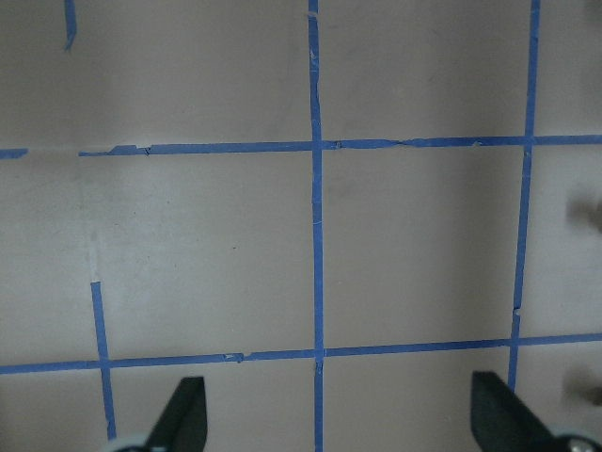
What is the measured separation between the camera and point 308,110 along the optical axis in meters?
0.468

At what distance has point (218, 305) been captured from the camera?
499mm

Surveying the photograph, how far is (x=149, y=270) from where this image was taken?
487 millimetres

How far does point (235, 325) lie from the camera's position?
0.505 meters

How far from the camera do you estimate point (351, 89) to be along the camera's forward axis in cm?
46.7

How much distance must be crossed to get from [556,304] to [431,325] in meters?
0.155

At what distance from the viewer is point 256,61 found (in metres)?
0.456

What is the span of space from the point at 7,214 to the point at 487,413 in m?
0.505

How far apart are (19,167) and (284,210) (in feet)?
0.927

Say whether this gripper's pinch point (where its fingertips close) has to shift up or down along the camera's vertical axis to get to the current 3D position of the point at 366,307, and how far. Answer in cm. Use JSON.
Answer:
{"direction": "down", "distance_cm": 3.8}

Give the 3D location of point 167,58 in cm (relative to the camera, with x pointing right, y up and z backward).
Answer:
(-13.9, 17.2, -44.9)

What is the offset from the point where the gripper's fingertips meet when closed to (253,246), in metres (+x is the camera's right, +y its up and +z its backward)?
(-0.067, 0.035, -0.330)

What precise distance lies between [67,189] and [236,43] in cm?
23.6

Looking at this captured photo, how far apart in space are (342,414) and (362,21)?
451mm

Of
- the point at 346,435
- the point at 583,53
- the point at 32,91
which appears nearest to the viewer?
the point at 32,91

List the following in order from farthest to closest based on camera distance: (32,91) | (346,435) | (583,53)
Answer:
(346,435)
(583,53)
(32,91)

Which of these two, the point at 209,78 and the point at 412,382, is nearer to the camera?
the point at 209,78

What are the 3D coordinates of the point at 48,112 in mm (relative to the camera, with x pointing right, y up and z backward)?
(-263, 117, -451)

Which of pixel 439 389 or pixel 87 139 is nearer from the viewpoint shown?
pixel 87 139

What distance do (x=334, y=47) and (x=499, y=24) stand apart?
0.179 m

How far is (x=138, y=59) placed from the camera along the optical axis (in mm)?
448

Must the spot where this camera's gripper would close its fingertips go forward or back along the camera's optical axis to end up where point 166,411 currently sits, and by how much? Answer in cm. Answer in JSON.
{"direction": "back", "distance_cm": 3.7}

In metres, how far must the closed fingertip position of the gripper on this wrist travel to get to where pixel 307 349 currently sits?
0.367

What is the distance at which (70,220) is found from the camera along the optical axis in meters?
0.471

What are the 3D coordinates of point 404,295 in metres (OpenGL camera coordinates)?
(0.119, -0.081, -0.513)

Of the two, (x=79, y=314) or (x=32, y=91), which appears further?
(x=79, y=314)

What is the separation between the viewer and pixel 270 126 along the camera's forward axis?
1.536 ft
